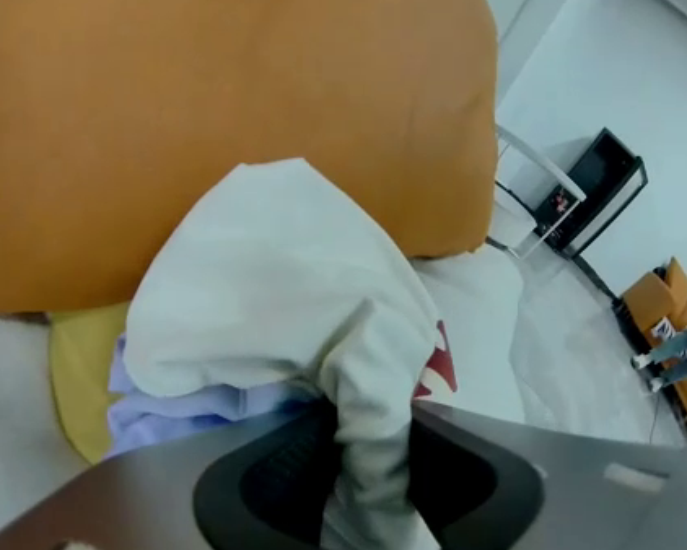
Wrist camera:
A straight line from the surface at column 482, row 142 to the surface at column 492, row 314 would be 0.21 metres long.
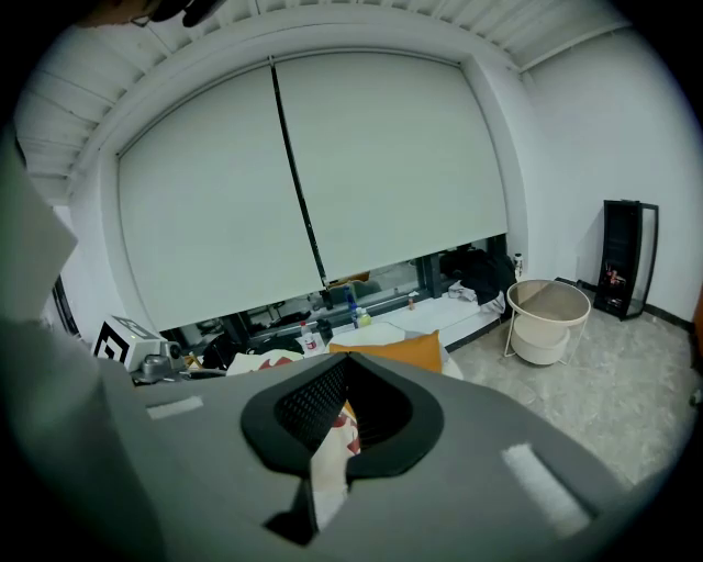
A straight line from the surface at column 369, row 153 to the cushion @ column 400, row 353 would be 1.12 metres long.
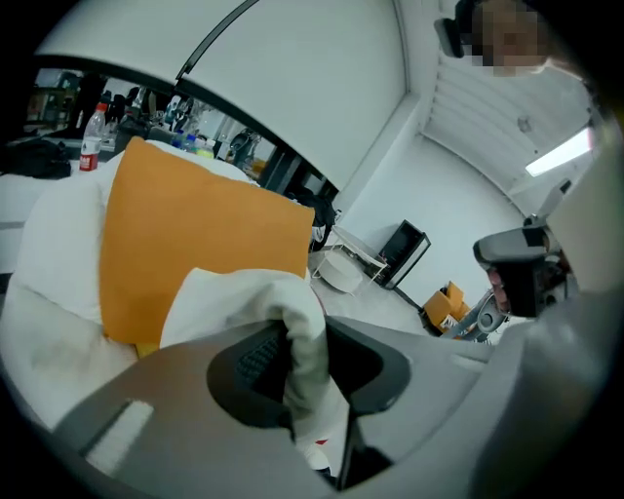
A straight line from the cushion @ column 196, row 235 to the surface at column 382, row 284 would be 2.41 metres long.
